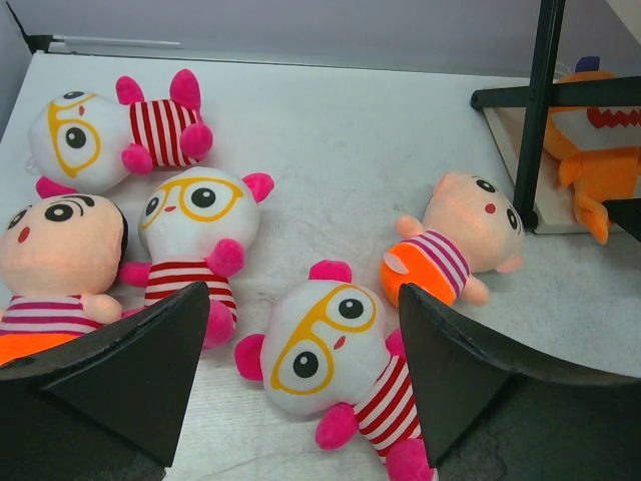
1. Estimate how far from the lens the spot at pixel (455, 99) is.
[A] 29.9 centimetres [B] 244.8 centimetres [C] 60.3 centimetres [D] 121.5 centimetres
C
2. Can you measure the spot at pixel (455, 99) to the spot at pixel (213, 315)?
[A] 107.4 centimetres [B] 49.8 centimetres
B
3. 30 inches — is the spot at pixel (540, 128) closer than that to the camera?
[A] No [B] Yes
B
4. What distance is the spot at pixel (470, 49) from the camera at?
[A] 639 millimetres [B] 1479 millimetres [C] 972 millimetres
A
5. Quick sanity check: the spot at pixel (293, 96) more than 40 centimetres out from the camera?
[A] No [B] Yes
B
